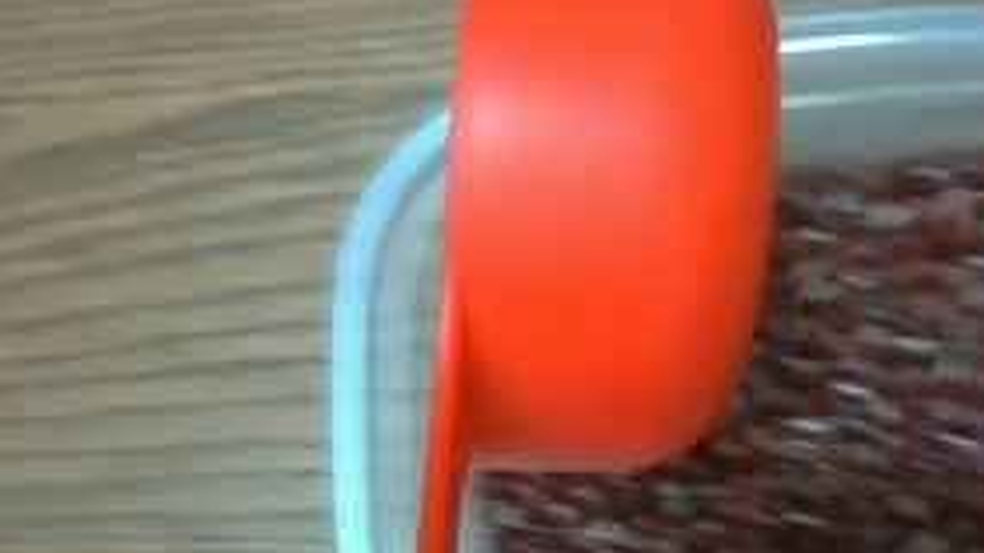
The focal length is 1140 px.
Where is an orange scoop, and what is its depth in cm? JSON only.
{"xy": [618, 36], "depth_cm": 9.8}
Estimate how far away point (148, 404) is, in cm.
28.5
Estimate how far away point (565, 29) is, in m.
0.10
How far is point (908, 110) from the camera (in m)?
0.19
